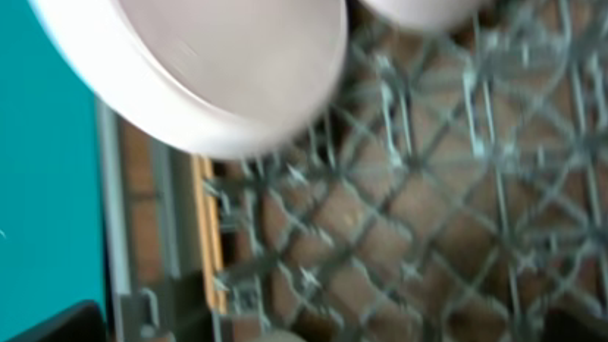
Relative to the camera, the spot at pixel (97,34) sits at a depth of 18.0 cm.
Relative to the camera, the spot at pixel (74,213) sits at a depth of 40.4 cm.
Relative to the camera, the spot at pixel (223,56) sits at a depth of 21.5 cm.
